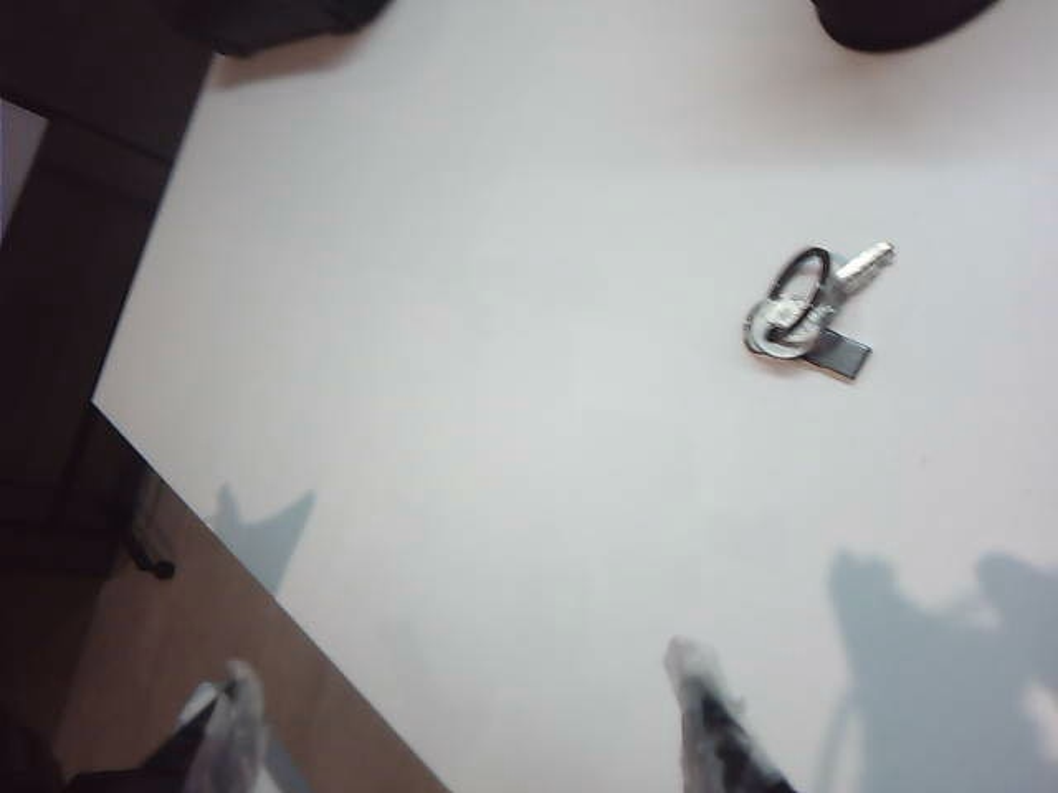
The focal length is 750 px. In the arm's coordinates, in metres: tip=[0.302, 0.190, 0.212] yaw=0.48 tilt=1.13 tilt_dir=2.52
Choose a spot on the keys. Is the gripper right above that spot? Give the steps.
Keys: pixel (805, 309)
Spot straight below the gripper: (945, 708)
Offset right in the image: about -0.020 m
Offset up in the image: about 0.130 m
Image right, in the arm's axes = (cos(yaw), sin(yaw)) = (cos(0.48), sin(0.48)) = (0.887, 0.462)
Image up, in the arm's axes = (-sin(yaw), cos(yaw)) = (-0.462, 0.887)
Move = offset right * image right + offset up * image up = -0.020 * (0.887, 0.462) + 0.130 * (-0.462, 0.887) = (-0.078, 0.106) m
New position = tip + move = (0.302, 0.190) + (-0.078, 0.106) = (0.224, 0.296) m
Distance to move = sqrt((-0.078)^2 + 0.106^2) = 0.132 m
Lined up (within 0.02 m)? 0.132 >= 0.02, so no
